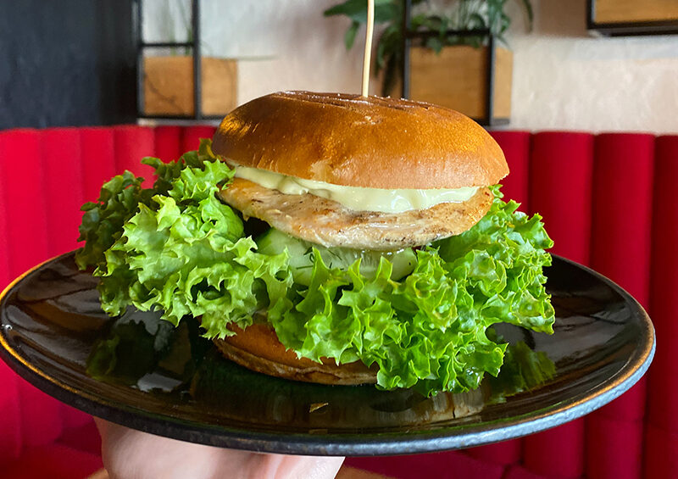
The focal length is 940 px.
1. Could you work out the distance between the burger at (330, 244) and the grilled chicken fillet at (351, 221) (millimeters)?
13 mm
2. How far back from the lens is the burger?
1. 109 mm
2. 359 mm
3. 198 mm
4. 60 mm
2. 359 mm
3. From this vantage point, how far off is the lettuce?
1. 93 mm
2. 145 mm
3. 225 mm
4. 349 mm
4. 349 mm
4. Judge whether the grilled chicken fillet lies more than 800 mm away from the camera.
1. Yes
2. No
2. No
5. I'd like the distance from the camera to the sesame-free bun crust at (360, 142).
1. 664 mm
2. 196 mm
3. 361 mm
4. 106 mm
3. 361 mm
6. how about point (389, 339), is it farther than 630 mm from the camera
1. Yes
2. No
2. No
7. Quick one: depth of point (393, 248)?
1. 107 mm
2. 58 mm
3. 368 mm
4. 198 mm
3. 368 mm
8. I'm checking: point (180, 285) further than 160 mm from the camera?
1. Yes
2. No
1. Yes
